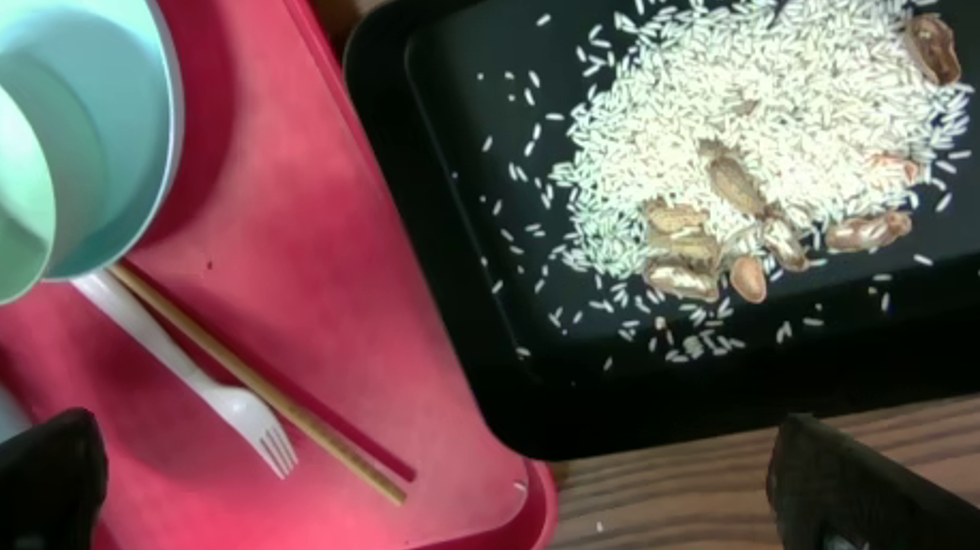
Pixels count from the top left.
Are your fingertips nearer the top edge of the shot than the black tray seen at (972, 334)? No.
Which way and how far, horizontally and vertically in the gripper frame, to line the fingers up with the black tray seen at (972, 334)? Go 0.191 metres to the right and 0.077 metres down.
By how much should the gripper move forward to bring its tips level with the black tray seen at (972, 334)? Around 0.131 metres forward.
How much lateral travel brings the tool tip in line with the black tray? 0.191 metres to the right.
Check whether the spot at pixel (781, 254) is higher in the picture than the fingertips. Yes.
